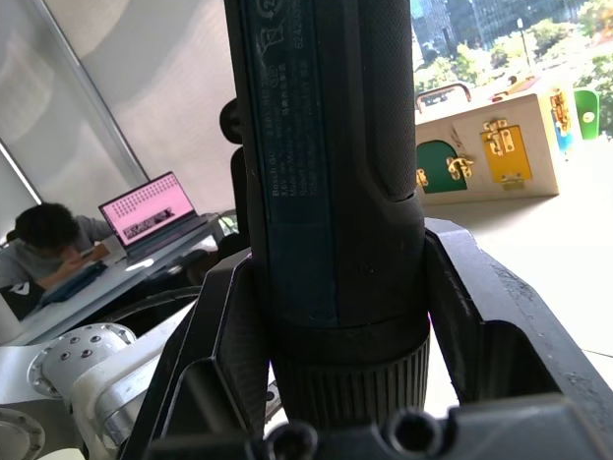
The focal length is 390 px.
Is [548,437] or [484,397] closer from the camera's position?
[548,437]

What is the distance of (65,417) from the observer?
227 millimetres

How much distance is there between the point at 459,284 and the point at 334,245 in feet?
0.075

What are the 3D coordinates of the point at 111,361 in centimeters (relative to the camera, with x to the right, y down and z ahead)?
(-9.2, 6.2, 17.9)

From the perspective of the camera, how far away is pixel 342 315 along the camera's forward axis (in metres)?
0.074

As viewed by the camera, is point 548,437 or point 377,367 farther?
point 377,367

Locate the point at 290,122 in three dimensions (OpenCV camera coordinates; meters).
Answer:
(-0.003, -0.019, 0.066)

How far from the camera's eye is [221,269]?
0.082 metres

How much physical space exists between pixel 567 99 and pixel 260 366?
604mm

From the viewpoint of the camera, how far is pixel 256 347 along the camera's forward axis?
0.251 ft

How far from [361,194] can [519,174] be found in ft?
1.716

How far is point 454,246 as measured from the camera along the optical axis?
7.4 cm

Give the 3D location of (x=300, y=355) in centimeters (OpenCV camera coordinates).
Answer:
(-0.1, 2.6, 7.9)

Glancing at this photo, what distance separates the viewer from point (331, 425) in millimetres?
84

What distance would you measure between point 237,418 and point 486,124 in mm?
536

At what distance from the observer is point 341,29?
0.060 metres

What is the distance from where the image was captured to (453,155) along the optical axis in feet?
1.827

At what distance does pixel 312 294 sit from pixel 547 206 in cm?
48.9

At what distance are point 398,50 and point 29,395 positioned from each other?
263 millimetres

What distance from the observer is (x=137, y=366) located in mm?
175
